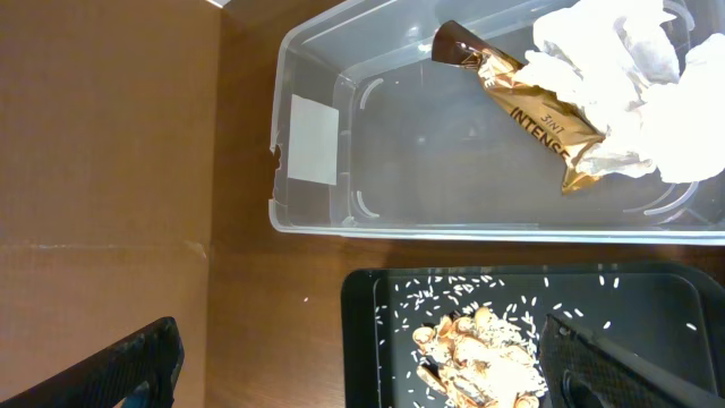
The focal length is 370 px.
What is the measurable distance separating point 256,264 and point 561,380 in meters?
0.47

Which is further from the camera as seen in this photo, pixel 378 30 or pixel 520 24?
pixel 378 30

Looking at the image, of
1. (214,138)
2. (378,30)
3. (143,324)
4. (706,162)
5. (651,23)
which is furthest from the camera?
(214,138)

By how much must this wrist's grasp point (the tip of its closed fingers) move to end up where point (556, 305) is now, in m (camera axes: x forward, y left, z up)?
(0.175, -0.144, -0.040)

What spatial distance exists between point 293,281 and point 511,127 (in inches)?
11.98

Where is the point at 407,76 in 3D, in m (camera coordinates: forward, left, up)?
(0.369, -0.044, 0.129)

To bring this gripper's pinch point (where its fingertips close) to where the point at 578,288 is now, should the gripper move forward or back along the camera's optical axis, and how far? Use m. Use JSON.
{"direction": "forward", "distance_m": 0.167}

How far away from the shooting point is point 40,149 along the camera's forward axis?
43.7cm

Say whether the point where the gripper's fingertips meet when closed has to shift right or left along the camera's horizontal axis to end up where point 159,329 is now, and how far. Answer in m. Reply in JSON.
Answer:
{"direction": "left", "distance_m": 0.047}

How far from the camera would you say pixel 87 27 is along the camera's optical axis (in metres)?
0.48

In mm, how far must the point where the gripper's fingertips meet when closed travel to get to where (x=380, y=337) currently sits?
288

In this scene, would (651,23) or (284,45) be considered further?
(284,45)

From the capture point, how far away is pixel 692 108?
18.7 cm

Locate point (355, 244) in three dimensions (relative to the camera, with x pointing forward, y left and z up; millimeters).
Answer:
(401, 9, -43)

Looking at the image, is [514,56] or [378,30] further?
[378,30]

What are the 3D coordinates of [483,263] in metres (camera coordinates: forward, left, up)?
(0.311, -0.101, -0.049)

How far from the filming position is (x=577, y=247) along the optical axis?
268mm

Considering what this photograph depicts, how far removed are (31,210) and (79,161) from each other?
0.08m

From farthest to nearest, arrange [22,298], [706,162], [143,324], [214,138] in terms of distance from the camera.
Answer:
[214,138] → [143,324] → [22,298] → [706,162]

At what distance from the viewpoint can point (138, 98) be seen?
1.721 ft

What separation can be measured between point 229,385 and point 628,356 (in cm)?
56.7

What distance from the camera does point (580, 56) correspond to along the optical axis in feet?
0.79

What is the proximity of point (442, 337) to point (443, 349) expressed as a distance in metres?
0.01

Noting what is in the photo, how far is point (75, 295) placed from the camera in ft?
1.48

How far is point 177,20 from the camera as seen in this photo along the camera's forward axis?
1.892 ft

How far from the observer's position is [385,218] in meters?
0.37

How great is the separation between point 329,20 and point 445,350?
301 millimetres
